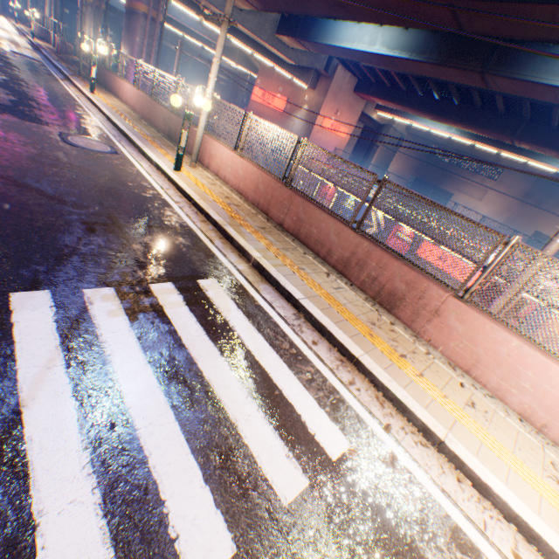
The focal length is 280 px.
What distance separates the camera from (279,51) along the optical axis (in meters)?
23.1

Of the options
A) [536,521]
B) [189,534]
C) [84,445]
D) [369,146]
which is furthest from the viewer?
[369,146]

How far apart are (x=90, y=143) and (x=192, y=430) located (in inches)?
365

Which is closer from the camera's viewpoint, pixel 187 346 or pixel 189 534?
pixel 189 534

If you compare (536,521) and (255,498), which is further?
(536,521)

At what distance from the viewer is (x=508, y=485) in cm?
320

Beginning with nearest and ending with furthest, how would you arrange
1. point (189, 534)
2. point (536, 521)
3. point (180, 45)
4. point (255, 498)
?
point (189, 534), point (255, 498), point (536, 521), point (180, 45)

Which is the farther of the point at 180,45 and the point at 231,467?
the point at 180,45

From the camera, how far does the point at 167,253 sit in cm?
492

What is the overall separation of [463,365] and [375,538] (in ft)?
11.6

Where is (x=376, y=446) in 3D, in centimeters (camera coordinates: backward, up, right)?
(-321, -192, 112)

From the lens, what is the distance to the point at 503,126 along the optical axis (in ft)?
70.1

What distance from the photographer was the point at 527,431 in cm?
421

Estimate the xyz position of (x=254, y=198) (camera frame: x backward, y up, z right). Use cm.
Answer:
(-846, 245, -75)

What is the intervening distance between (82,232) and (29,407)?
3.07 m

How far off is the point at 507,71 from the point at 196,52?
2206 inches

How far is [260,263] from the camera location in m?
5.52

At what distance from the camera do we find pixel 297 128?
3103cm

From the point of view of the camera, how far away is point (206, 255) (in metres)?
5.40

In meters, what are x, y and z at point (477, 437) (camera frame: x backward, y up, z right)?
(-3.68, -2.07, 2.60)

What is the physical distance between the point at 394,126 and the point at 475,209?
19918 mm

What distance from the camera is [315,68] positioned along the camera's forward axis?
26016mm

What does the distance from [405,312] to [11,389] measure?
225 inches
